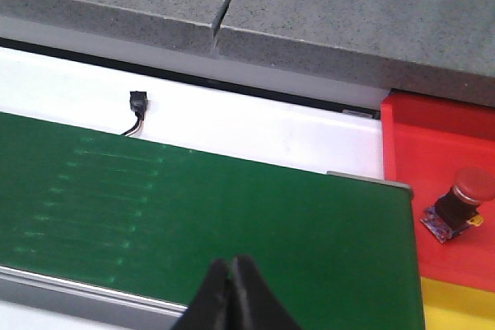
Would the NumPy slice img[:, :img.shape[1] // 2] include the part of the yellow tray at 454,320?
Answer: no
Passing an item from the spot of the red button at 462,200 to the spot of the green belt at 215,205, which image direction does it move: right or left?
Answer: left
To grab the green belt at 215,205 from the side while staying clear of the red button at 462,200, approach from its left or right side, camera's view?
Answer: left
